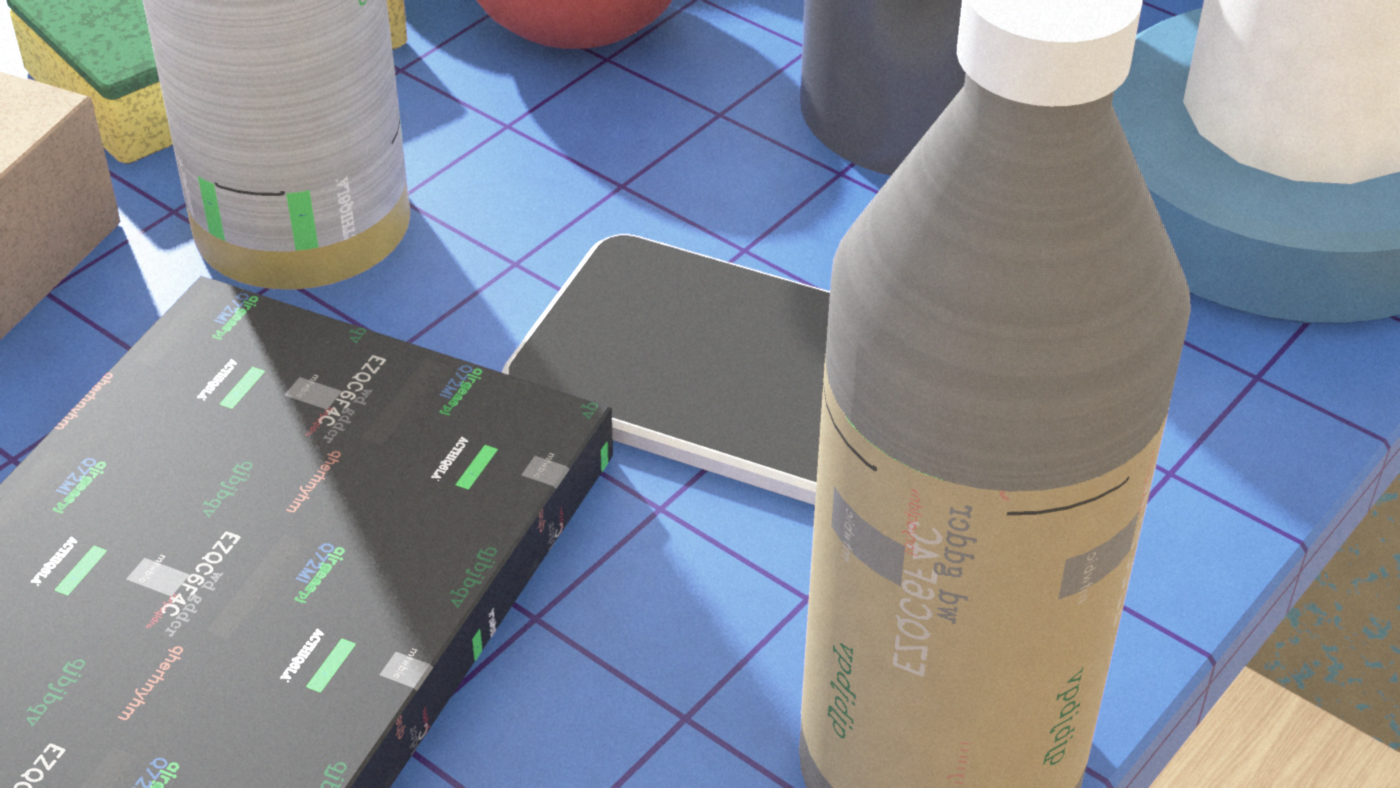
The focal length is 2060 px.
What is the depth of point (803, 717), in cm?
48.4
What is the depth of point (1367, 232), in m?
0.590
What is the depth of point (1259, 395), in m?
0.592
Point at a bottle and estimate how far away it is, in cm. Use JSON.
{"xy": [990, 421], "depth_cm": 37.4}
